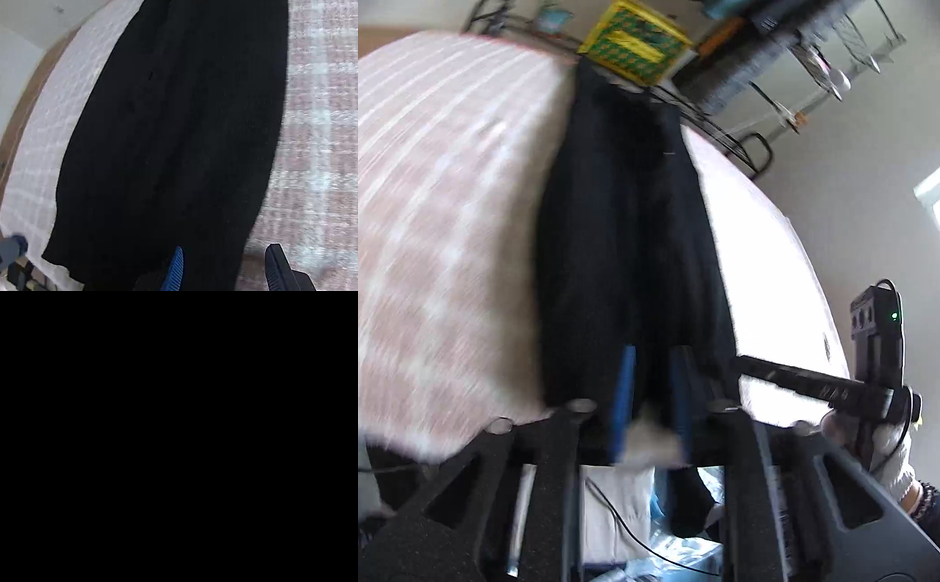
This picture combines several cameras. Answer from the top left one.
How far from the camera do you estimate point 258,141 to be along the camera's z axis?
0.143 meters

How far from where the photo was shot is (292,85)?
0.150 meters

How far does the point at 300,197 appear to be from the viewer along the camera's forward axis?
4.61 inches

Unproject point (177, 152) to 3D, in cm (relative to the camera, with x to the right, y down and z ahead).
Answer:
(-0.1, 0.5, 16.7)

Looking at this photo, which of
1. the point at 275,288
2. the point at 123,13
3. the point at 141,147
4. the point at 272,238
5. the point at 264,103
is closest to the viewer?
the point at 275,288

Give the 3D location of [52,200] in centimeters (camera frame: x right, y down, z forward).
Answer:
(-15.7, 6.0, 28.1)

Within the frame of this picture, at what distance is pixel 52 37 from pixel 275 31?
2497mm

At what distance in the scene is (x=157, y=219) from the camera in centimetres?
15.5

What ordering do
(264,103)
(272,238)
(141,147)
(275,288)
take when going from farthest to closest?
1. (141,147)
2. (264,103)
3. (272,238)
4. (275,288)

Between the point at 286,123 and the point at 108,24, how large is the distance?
0.464m

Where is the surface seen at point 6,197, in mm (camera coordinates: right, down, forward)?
(-417, 101, 497)

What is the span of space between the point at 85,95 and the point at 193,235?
11.14 inches

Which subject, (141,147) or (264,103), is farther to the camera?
(141,147)

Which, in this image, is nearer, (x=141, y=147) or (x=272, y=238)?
(x=272, y=238)

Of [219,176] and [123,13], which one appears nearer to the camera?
[219,176]

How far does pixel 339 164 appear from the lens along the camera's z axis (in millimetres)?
112

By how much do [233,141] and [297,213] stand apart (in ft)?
0.186

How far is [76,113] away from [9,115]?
2313 millimetres

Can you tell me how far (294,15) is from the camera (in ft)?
0.587

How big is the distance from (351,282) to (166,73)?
0.199m

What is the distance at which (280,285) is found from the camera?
7.5 centimetres

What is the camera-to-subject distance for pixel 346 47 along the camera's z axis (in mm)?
139

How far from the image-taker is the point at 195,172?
0.151m
